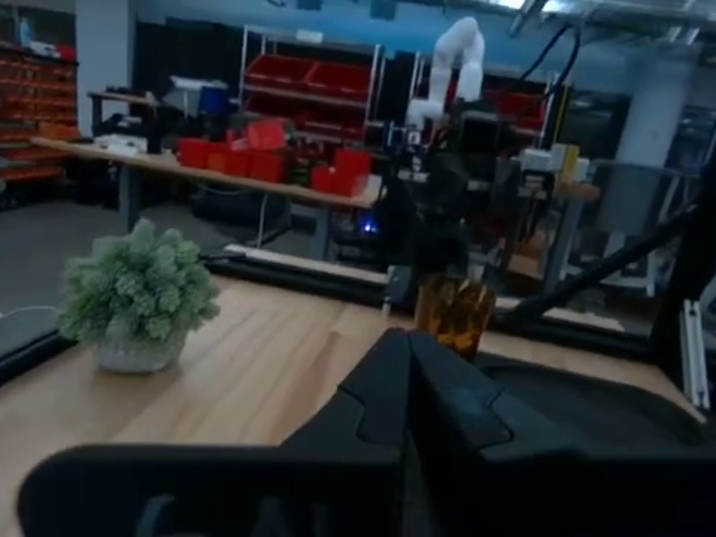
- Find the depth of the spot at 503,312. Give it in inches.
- 29.4 inches
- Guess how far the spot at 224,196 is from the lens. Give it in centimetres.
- 332.3 centimetres
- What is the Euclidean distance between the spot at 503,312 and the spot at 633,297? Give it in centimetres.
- 205.2 centimetres
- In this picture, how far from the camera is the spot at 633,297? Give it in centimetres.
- 242.3 centimetres
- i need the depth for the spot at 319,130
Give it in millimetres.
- 3661 millimetres
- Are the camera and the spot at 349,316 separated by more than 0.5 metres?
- yes
